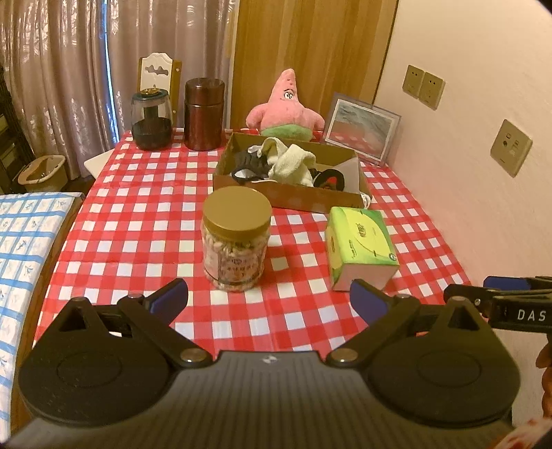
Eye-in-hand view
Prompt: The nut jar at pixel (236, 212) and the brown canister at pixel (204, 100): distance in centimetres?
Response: 42.3

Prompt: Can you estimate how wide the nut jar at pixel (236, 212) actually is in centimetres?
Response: 9.0

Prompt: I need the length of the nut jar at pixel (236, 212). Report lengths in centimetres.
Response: 16.1

